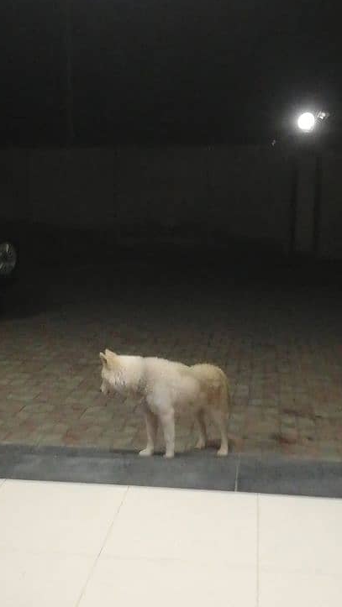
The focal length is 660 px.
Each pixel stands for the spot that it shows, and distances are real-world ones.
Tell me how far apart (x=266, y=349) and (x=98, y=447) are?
2635mm

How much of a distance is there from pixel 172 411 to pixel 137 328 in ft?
11.5

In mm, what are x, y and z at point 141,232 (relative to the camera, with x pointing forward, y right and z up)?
(13313, -593, 1440)

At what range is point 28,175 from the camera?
13.6 meters

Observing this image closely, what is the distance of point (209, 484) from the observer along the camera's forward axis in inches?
121

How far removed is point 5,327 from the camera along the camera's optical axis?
698cm

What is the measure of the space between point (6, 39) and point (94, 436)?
33.7ft

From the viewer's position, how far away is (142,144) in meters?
13.5

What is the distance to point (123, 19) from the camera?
1166cm

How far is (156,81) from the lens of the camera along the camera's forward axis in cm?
1330

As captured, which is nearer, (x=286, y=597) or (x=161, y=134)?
(x=286, y=597)

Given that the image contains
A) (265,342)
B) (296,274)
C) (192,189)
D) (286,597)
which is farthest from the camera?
(192,189)

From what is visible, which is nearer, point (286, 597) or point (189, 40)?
point (286, 597)

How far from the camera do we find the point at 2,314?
299 inches

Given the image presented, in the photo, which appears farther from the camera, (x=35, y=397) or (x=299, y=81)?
(x=299, y=81)

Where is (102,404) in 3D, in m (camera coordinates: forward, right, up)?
(4.59, -0.48, -0.70)

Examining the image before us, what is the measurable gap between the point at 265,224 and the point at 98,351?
24.3ft

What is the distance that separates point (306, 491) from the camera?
2.99 metres

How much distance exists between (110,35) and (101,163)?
242 centimetres

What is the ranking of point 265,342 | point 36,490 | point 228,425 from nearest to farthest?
point 36,490
point 228,425
point 265,342

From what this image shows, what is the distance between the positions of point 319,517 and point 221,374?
99cm

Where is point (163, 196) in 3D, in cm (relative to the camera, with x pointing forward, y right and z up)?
(1319, -15, 215)

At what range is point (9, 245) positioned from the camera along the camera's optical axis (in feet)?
26.4
